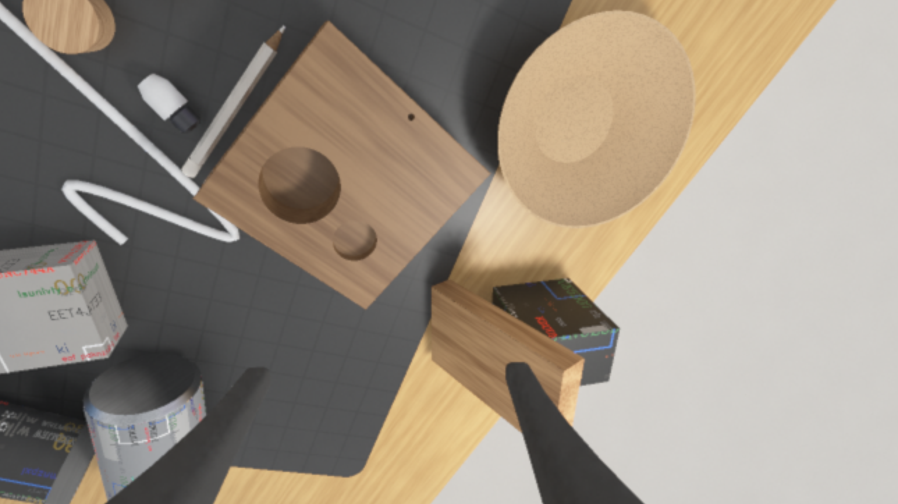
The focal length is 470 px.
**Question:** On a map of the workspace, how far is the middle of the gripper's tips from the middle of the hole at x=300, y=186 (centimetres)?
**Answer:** 2.8

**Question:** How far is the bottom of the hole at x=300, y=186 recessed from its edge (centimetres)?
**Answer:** 2.8

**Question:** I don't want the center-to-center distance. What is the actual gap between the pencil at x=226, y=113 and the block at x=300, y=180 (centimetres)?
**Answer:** 0.6

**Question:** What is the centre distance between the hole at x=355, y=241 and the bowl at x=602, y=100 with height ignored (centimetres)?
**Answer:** 18.1

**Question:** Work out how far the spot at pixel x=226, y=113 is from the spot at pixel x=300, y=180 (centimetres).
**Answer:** 6.2

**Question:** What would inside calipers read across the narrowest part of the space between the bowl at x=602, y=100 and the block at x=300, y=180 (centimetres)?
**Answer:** 1.2

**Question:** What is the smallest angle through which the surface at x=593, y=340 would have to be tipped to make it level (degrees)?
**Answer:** 1

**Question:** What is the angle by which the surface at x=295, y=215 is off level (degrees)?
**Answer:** 89

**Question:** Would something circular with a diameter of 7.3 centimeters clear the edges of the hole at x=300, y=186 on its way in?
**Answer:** no

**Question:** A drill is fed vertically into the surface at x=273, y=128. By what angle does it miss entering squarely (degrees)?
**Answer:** 0

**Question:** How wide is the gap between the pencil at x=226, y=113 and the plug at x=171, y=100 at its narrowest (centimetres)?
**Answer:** 0.5

